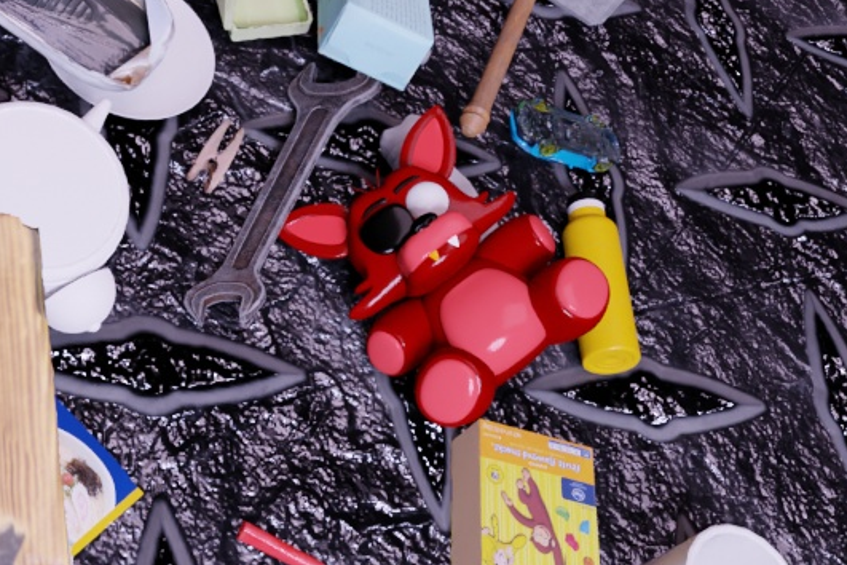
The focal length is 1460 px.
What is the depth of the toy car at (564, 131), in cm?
119.9
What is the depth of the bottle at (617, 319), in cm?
112.4
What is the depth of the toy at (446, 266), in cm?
102.1
